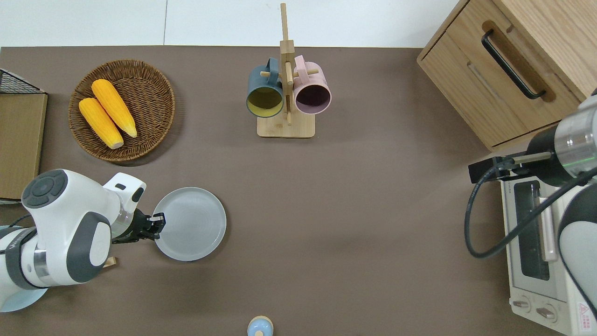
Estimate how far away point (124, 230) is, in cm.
64.7
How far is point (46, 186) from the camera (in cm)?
48.5
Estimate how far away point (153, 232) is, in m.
0.765
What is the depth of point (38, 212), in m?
0.471
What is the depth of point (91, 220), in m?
0.513
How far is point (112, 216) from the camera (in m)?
0.586
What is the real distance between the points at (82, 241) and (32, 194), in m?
0.098
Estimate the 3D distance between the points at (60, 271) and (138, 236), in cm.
26.1
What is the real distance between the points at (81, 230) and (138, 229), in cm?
18.2
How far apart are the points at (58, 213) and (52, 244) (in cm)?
4.4
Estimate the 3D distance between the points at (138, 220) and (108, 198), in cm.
10.7
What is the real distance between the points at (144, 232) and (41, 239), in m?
0.251
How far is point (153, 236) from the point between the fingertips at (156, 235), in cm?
3.0
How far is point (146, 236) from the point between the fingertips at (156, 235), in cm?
4.9
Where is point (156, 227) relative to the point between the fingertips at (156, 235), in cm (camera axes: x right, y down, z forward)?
2.1, -2.9, -4.8
